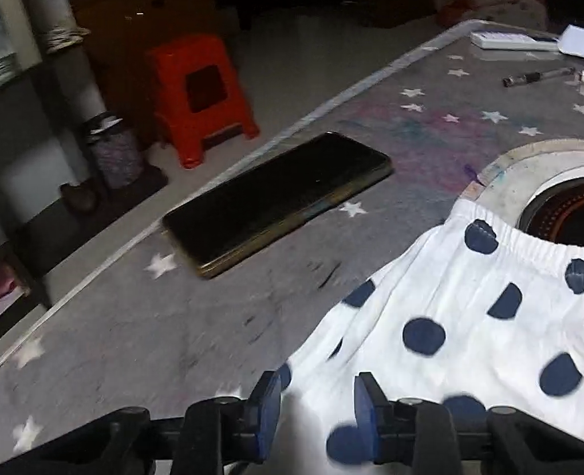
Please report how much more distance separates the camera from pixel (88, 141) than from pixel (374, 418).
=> Roughly 1.38 m.
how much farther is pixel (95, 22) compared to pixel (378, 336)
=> Depth difference is 1.33 m.
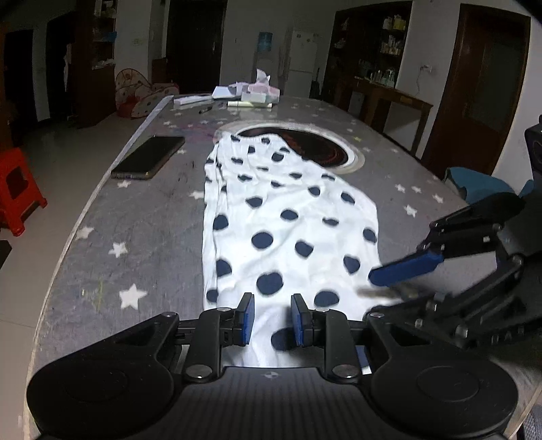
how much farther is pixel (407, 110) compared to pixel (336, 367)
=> Depth difference is 2.28 m.
